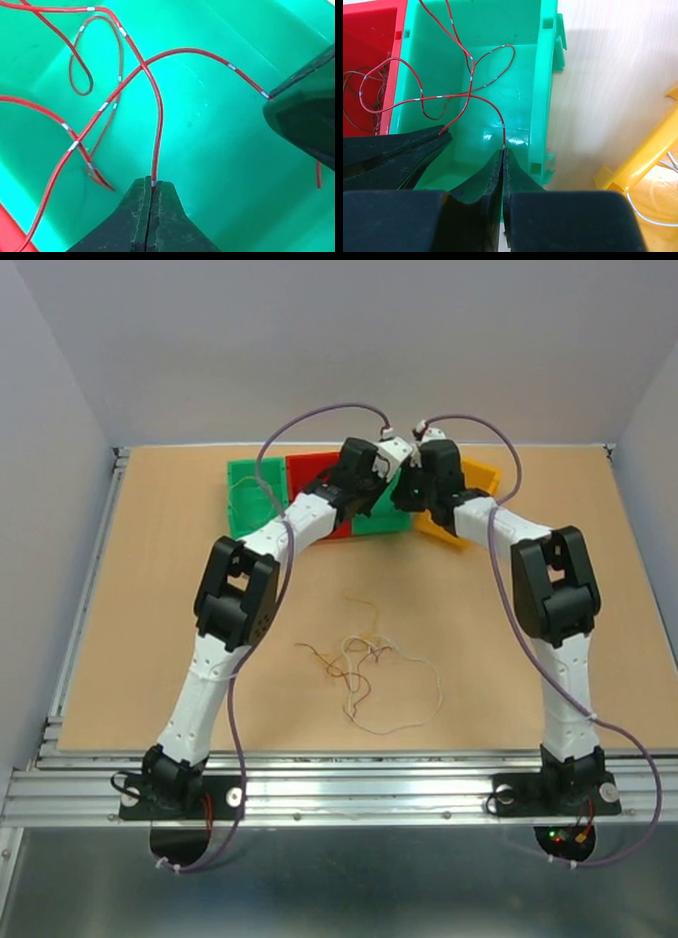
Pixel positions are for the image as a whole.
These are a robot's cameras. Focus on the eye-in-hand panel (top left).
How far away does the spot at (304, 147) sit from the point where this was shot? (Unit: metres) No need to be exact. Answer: It's about 0.12 metres away.
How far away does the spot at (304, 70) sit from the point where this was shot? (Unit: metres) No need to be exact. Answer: It's about 0.12 metres away.
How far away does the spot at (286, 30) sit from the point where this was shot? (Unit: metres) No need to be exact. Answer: It's about 0.13 metres away.
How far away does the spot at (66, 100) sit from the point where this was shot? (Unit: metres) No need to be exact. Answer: It's about 0.22 metres away.
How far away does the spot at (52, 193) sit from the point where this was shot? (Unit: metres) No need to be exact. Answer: It's about 0.15 metres away.
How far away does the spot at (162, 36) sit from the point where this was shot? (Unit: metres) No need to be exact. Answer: It's about 0.21 metres away.
